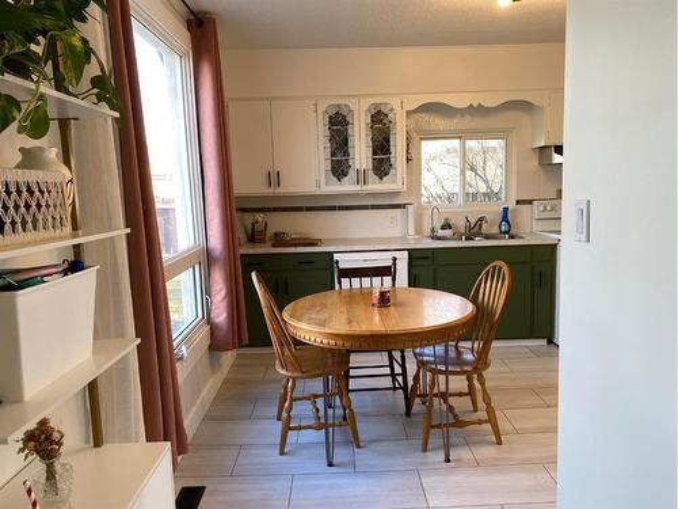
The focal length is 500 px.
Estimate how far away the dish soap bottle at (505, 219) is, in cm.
443.2
